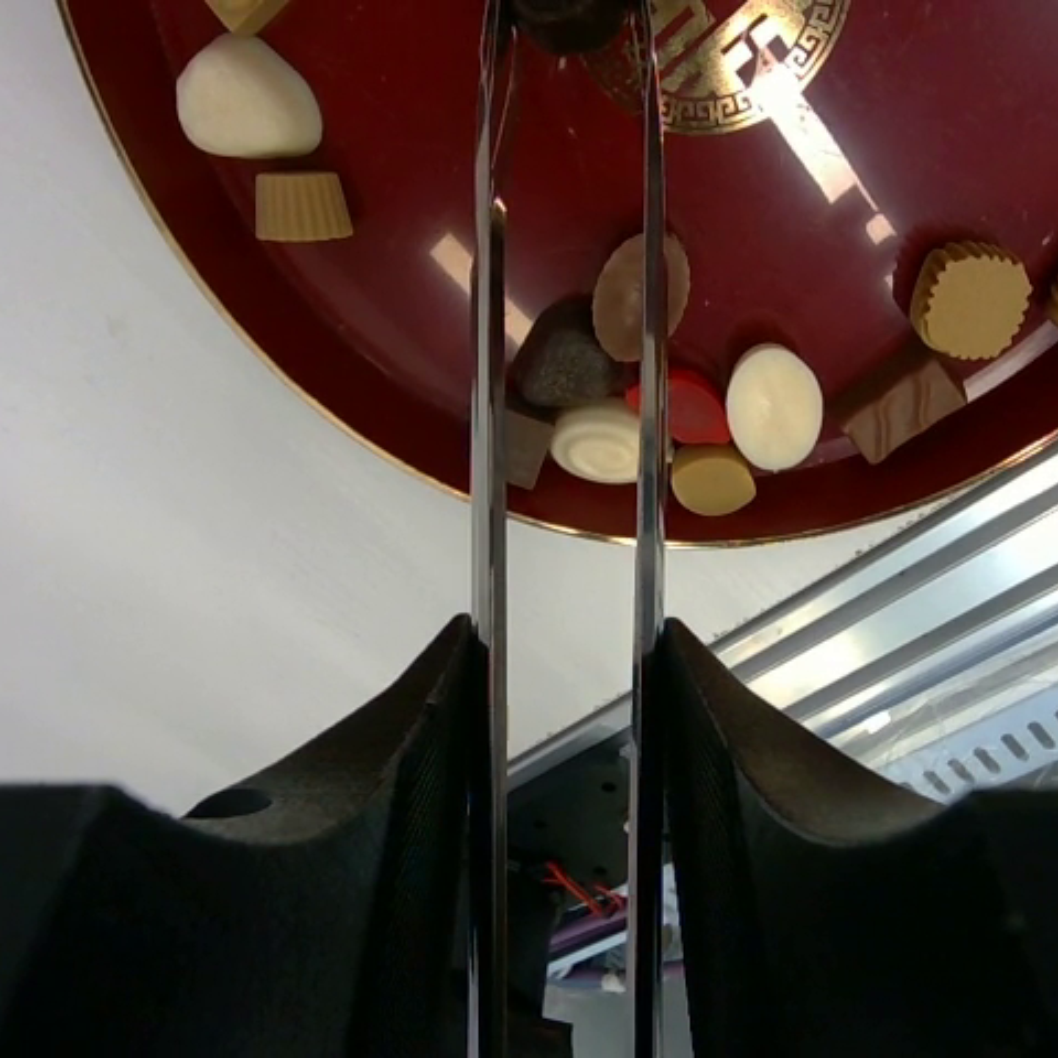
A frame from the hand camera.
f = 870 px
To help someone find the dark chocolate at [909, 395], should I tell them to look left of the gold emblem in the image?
no
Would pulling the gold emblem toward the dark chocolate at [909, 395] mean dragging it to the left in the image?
no
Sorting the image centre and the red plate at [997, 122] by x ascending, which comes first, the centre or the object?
the centre
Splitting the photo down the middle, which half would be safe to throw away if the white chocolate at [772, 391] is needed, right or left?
left
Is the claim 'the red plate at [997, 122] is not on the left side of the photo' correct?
yes
